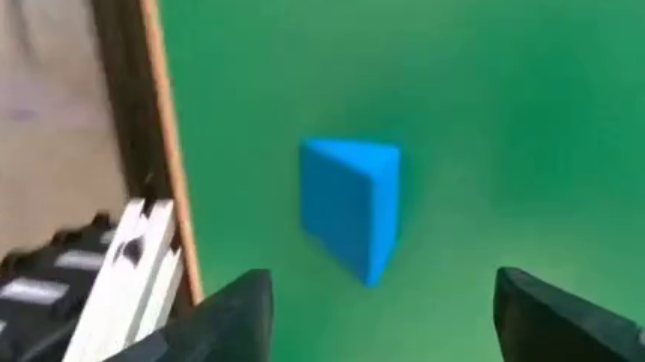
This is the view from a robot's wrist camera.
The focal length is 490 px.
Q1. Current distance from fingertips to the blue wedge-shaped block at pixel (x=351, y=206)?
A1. 0.027 meters.

